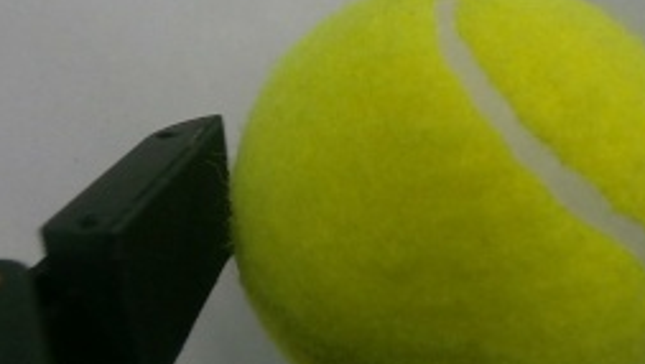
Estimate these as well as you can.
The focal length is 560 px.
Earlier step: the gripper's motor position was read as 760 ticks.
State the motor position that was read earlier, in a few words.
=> 760 ticks
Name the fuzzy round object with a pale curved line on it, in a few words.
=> a tennis ball
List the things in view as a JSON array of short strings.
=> ["yellow tennis ball", "black gripper finger"]
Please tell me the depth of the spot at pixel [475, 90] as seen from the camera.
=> 4.7 cm.
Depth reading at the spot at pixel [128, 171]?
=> 8.2 cm.
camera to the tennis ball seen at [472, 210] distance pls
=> 4.6 cm.
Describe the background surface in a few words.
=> a plain light grey surface
